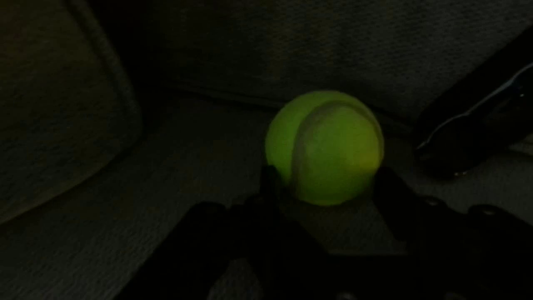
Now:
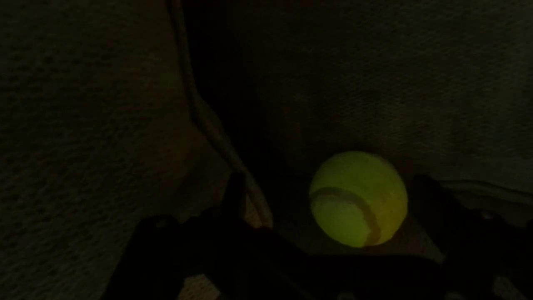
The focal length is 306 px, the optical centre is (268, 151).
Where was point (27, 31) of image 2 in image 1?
out of view
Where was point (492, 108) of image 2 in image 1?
[378, 18]
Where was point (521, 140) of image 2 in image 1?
[396, 57]
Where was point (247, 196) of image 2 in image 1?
[110, 80]
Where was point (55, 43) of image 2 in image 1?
out of view
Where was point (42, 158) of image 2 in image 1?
out of view
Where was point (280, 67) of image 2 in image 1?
out of view
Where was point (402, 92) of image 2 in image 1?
out of view
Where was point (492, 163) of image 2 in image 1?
[370, 79]
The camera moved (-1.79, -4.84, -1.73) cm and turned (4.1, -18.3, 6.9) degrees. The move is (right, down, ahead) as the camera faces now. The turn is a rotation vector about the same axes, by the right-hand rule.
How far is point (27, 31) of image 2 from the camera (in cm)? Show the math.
Same point in image 1: out of view, so can't triangulate
Estimated depth: about 9.3 cm
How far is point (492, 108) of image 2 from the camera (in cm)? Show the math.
Same point in image 1: (378, 18)
Lens distortion: small
Without the rotation = (378, 18) rotated by (-4.1, 18.3, -6.9) degrees = (481, 2)
Parallax in y = 2 - 108 = -106 px
Pixels from centre = 2 - 151 = -149 px
Depth = (focal length * move down - pixels from centre * move ahead) / parallax = (306 * (-4.84) - (-149) * (-1.73)) / (-106) = (-1481.04 - 257.77) / (-106) = -1738.81 / (-106) = 16.4 cm
